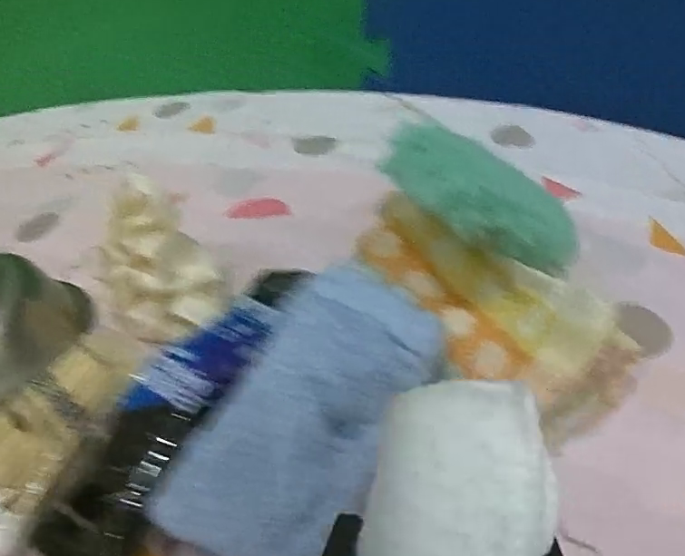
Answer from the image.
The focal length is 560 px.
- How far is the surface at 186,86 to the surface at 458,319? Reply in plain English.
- As the crow flies, the surface at 186,86 to the surface at 458,319 is 41.1 centimeters.
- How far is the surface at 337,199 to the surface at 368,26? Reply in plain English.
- As the crow flies, the surface at 337,199 to the surface at 368,26 is 20.3 centimeters.
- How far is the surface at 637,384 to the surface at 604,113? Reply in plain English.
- As the crow flies, the surface at 637,384 to the surface at 604,113 is 29.0 centimeters.
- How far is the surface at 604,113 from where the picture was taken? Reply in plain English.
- In this image, the depth of the surface at 604,113 is roughly 41.2 centimeters.
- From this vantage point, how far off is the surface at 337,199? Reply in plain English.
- The surface at 337,199 is at a depth of 33.1 centimeters.
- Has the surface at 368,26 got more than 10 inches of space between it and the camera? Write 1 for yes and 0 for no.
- 1
